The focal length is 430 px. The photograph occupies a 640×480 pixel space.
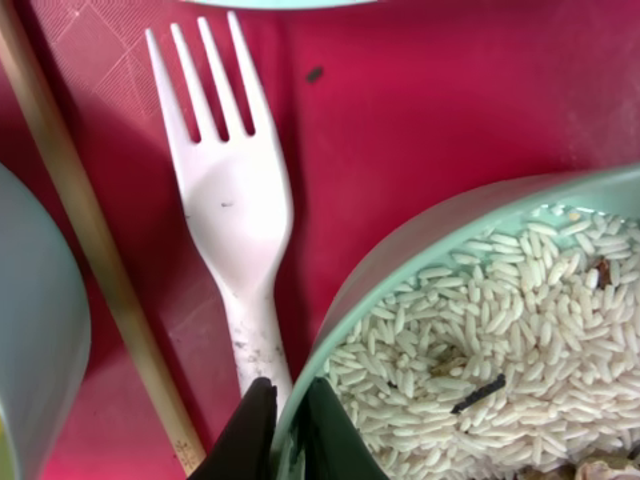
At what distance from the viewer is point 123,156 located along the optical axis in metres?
0.099

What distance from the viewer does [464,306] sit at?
3.93 inches

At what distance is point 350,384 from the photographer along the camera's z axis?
0.104m

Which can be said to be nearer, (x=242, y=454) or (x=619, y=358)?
(x=242, y=454)

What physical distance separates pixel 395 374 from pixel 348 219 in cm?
3.8

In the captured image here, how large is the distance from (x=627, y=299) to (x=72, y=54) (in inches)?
5.29

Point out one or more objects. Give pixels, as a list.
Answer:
- rice-filled bowl (332, 332)

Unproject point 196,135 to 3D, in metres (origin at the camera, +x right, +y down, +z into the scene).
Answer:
(-0.028, -0.024, 0.095)

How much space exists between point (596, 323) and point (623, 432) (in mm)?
31

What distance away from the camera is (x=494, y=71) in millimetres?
89

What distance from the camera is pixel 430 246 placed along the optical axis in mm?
84

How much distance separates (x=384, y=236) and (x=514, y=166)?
3.1 centimetres

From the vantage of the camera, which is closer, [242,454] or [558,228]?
[242,454]

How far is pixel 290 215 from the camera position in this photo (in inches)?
3.79

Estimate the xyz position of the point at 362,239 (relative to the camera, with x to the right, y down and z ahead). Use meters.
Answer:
(0.010, 0.000, 0.104)

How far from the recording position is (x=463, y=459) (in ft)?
0.361

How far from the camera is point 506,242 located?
9.6cm
